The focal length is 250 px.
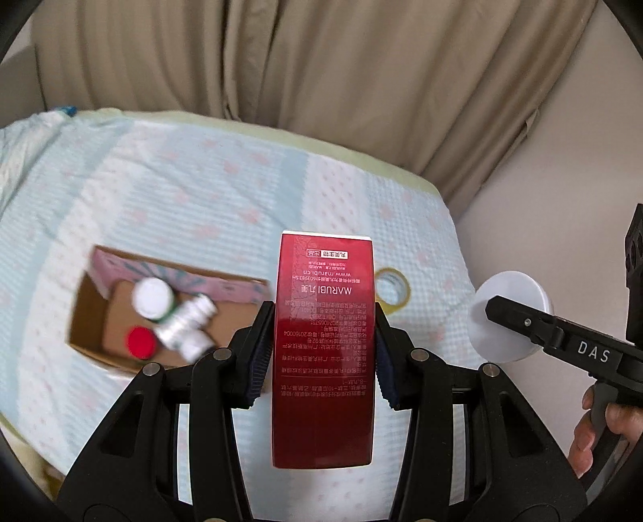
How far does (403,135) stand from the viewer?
0.76 metres

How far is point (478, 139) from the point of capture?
739 mm

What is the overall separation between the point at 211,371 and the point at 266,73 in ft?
2.88

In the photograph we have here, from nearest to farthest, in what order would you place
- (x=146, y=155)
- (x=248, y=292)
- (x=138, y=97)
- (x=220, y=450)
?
(x=220, y=450) < (x=248, y=292) < (x=146, y=155) < (x=138, y=97)

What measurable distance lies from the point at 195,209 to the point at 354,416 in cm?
54.4

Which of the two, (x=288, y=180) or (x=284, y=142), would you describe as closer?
(x=288, y=180)

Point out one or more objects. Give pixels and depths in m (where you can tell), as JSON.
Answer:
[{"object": "open cardboard box", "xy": [120, 357]}, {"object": "tall red carton", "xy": [323, 345], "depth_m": 0.093}]

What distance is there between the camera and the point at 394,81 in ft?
1.93

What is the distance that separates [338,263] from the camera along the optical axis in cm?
10.9

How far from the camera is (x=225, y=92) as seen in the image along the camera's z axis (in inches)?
25.70

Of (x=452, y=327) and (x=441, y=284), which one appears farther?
(x=441, y=284)

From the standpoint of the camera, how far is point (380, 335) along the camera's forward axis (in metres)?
0.09

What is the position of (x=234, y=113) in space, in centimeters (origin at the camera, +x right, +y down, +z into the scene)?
(-30.2, -47.9, 73.5)

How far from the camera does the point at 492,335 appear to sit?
137 millimetres

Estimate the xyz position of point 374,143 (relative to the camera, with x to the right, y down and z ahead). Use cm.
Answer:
(18.6, -36.9, 78.7)

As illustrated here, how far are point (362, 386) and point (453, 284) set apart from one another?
65.1cm

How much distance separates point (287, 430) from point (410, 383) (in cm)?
5.2

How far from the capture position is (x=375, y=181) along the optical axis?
73.8cm
